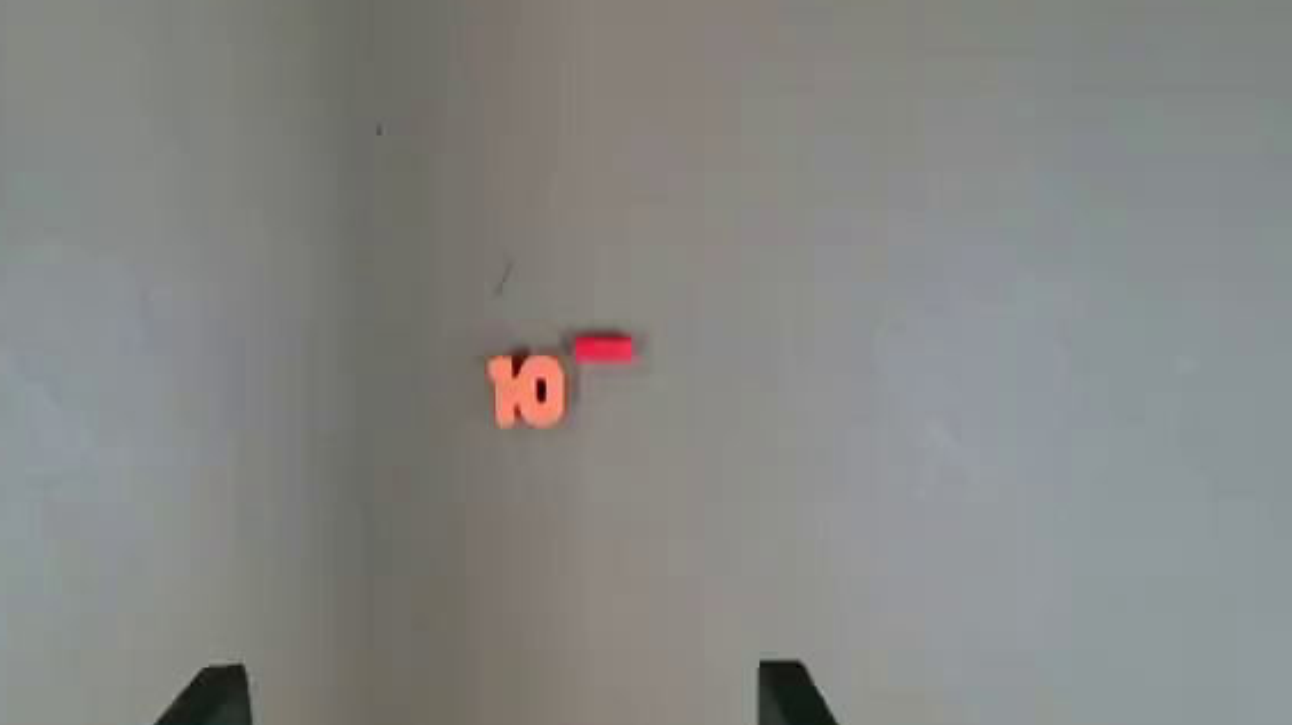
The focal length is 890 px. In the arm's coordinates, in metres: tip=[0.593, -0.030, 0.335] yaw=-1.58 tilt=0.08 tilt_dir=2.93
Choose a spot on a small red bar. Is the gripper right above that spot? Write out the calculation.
Small red bar: at (590, 345)
Spot straight below the gripper: (556, 341)
Offset right in the image ~ 0.018 m
Offset up in the image ~ -0.001 m
Image right, in the arm's axes = (cos(yaw), sin(yaw)) = (cos(-1.58), sin(-1.58)) = (-0.009, -1.000)
Image up, in the arm's axes = (-sin(yaw), cos(yaw)) = (1.000, -0.009)
Move = offset right * image right + offset up * image up = 0.018 * (-0.009, -1.000) + (-0.001) * (1.000, -0.009) = (-0.001, -0.018) m
Goal = tip + move = (0.593, -0.030) + (-0.001, -0.018) = (0.592, -0.048) m
Length of the move = sqrt((-0.001)**2 + (-0.018)**2) = 0.018 m
Lined up (within 0.02 m)? 0.018 < 0.02, so yes
